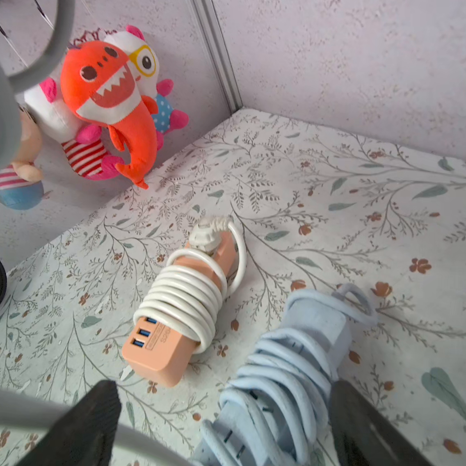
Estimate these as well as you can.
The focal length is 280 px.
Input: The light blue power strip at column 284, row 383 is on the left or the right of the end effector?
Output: right
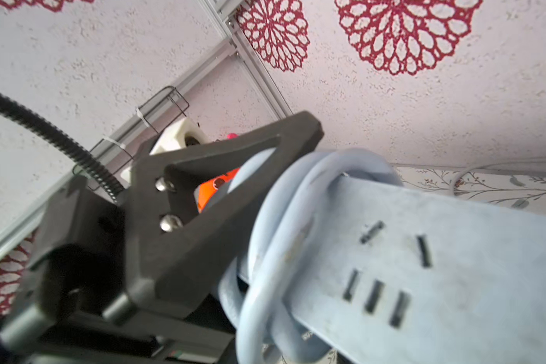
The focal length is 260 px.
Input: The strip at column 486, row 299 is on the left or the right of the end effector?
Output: right
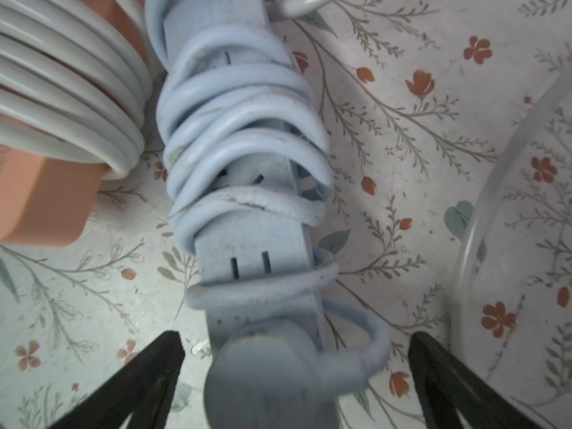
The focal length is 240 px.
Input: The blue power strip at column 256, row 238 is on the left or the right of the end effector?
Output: left
